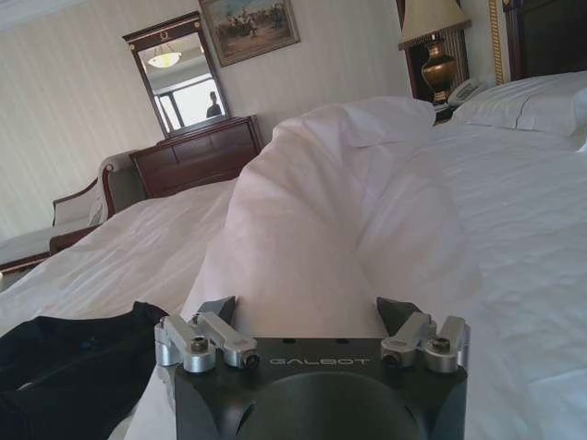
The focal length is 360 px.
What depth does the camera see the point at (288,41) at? 3.36 m.
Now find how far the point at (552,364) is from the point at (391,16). 3.63 m.
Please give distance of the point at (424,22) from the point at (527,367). 2.25 m.
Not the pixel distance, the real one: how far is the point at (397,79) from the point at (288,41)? 1.08 m.
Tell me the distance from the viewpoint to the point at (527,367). 0.36 m.
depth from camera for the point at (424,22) 2.11 m.
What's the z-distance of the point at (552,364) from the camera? 0.35 m.
